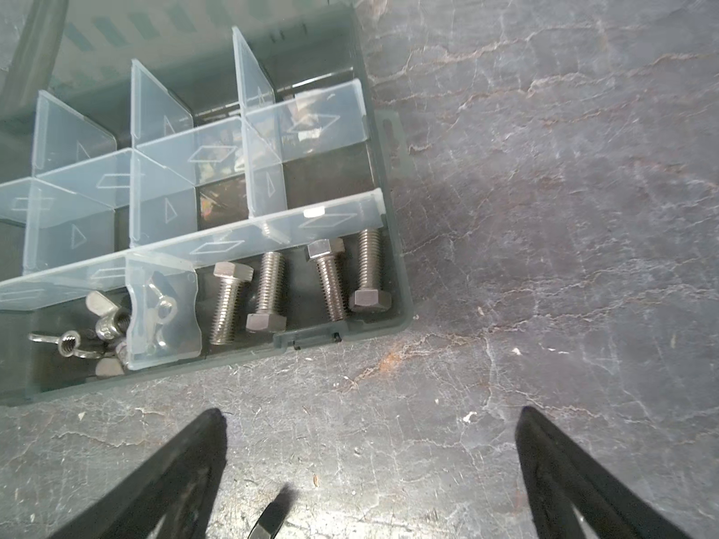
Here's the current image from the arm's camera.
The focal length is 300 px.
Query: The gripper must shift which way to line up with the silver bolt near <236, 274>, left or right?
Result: From what I can see, left.
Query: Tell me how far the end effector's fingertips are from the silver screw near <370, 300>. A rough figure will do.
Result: Distance is 0.09 m.
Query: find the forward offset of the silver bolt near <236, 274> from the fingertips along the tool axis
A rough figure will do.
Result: Approximately 0.11 m.
